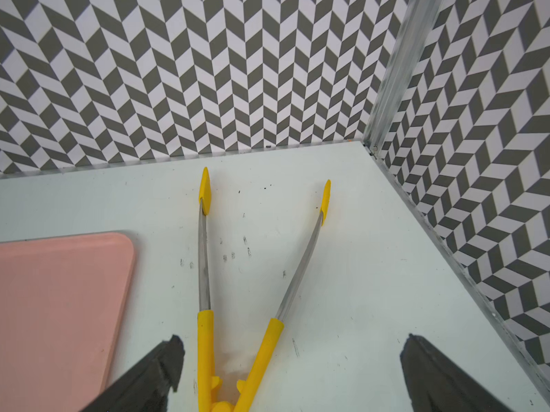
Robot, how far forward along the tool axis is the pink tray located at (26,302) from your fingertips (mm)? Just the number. 116
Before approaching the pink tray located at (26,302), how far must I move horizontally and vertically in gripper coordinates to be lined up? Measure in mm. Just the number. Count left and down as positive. +268, +101
